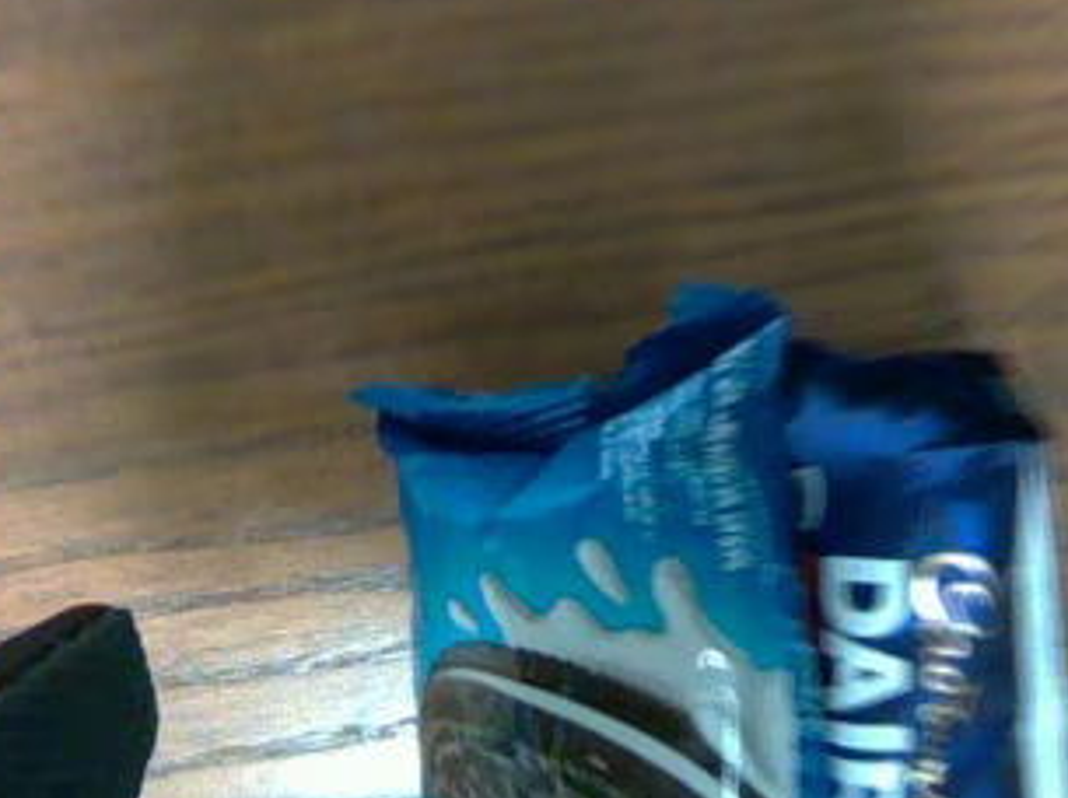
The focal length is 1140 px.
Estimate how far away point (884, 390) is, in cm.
13.5
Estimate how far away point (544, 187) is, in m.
0.15
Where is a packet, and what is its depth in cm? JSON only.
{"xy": [597, 495], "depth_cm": 11.1}
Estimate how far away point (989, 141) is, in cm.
16.0
